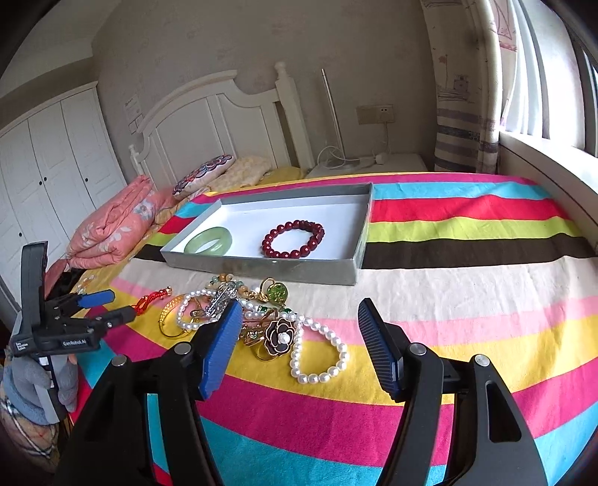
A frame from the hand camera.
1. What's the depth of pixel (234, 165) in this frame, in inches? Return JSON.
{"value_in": 43.2}
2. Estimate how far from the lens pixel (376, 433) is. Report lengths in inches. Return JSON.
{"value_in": 3.9}
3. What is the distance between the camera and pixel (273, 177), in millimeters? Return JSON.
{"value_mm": 1063}
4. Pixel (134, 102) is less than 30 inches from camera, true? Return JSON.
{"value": false}
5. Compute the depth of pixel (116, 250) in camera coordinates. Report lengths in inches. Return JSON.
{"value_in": 32.9}
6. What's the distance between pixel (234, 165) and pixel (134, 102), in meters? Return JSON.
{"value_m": 1.259}
